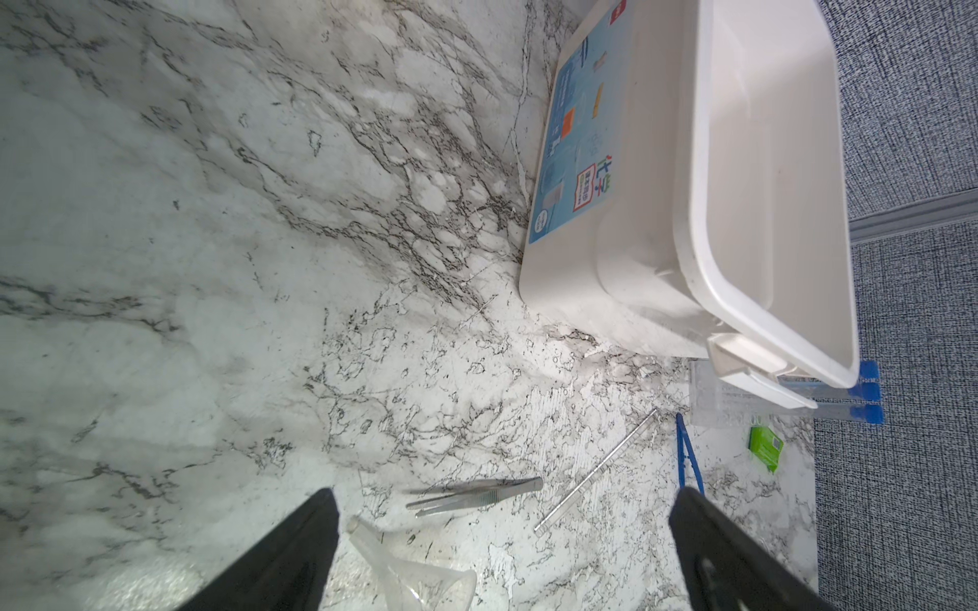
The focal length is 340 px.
The blue tweezers at (680, 427) is fixed in place; which horizontal direction should the metal tweezers at (484, 495) be shifted to reach it?

right

Does sliding the blue tweezers at (680, 427) across to the metal tweezers at (484, 495) bring it closer to the camera or take it farther from the camera?

closer

